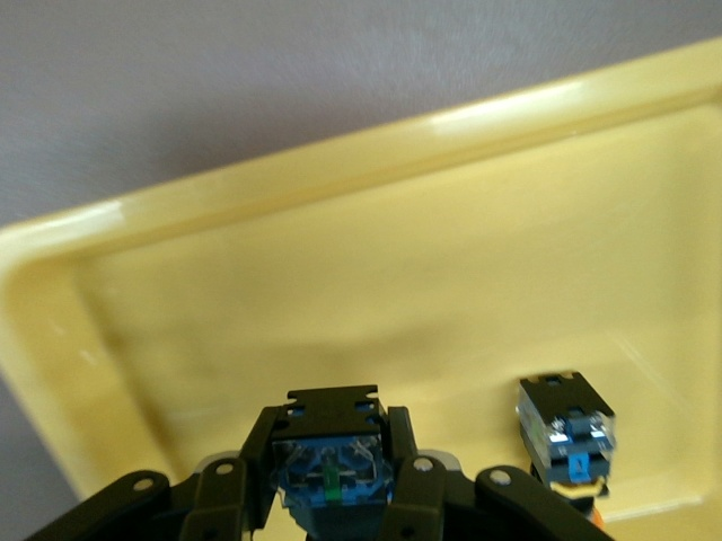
The camera sees the yellow tray seen at [339, 180] at a depth of 15.7 centimeters.
Seen from the camera, the spot at pixel [307, 500] lies at a depth of 13.6 centimeters.
The spot at pixel [257, 503] has a depth from the camera of 12.3 centimeters.
